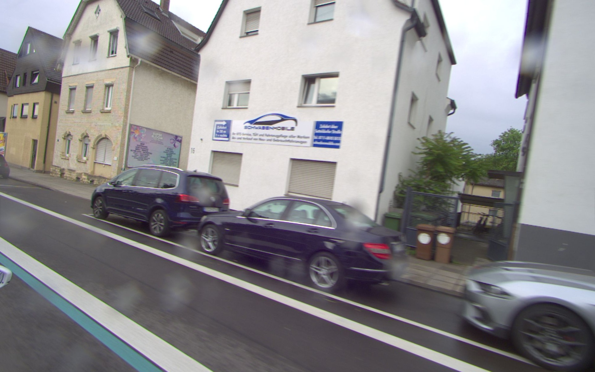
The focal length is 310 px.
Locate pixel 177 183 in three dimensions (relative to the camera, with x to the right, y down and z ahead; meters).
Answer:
(-2.93, -0.25, 7.40)

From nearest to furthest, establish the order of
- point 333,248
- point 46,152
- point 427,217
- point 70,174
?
1. point 333,248
2. point 427,217
3. point 70,174
4. point 46,152

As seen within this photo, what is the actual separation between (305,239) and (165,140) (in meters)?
18.5

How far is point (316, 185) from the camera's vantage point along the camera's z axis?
35.4 feet

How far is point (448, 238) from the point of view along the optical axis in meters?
8.11

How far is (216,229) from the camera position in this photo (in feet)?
20.9

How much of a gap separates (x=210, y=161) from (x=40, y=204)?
20.3ft

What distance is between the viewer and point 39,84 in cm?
2616

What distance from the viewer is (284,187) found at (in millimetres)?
11477

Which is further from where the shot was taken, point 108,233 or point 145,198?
point 145,198

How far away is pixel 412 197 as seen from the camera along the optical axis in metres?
9.18

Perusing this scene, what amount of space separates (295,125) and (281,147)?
965mm

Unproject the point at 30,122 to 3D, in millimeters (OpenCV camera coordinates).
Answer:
(-23804, -6138, 27145)

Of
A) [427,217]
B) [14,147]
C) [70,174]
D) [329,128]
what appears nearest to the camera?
[427,217]

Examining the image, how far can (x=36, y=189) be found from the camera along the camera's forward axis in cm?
1597

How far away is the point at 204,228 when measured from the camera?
6725mm

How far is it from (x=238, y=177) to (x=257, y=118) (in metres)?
2.48

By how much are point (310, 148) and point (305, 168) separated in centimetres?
70

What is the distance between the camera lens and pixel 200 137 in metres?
14.2

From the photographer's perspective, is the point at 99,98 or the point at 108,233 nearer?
the point at 108,233

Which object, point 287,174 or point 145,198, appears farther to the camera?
point 287,174

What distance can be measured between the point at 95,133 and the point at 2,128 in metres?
21.6

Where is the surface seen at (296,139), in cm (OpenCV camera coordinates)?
(-10, -195, 1119)
